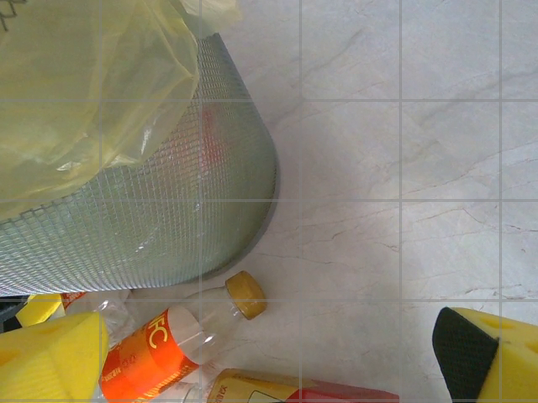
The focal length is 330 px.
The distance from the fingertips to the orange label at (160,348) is 21 cm.
